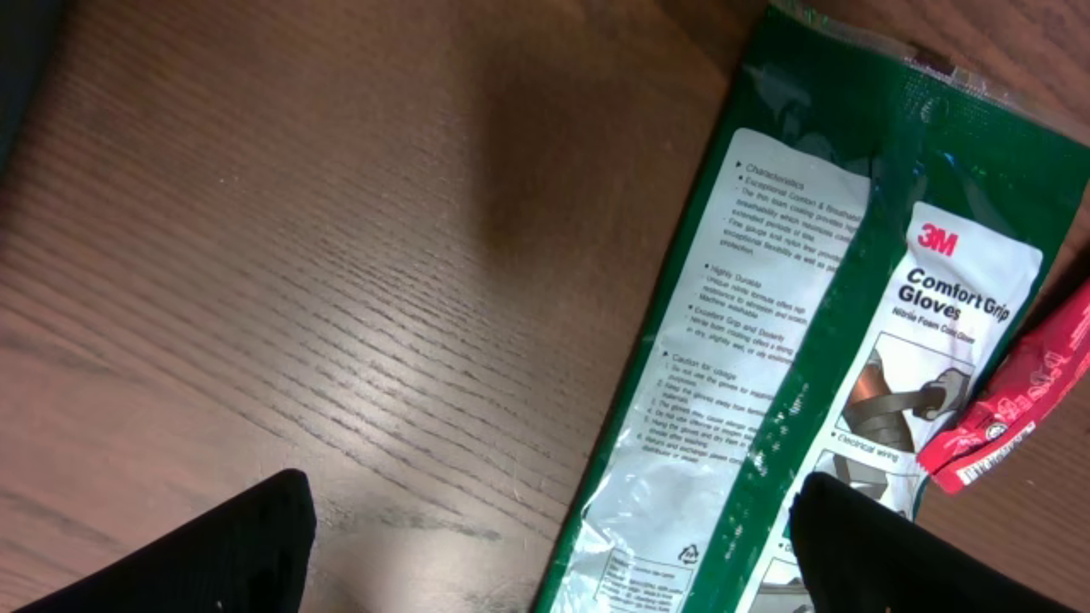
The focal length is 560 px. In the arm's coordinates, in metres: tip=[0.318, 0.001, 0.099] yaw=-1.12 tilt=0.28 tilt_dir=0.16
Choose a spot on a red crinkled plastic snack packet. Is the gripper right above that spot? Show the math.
Red crinkled plastic snack packet: at (1043, 368)
Spot straight below the gripper: (522, 344)
Error right in the picture ≈ 0.191 m
Error up in the picture ≈ -0.008 m
Picture right, in the arm's axes = (cos(yaw), sin(yaw)) = (cos(-1.12), sin(-1.12)) = (0.436, -0.900)
Picture up, in the arm's axes = (-sin(yaw), cos(yaw)) = (0.900, 0.436)
Move = error right · picture right + error up · picture up = 0.191 · (0.436, -0.900) + (-0.008) · (0.900, 0.436) = (0.076, -0.175) m
Goal = tip + move = (0.318, 0.001) + (0.076, -0.175) = (0.394, -0.174) m
Length of the move = √(0.076² + (-0.175)²) = 0.191 m
Lined up (within 0.02 m)? 0.191 ≥ 0.02, so no
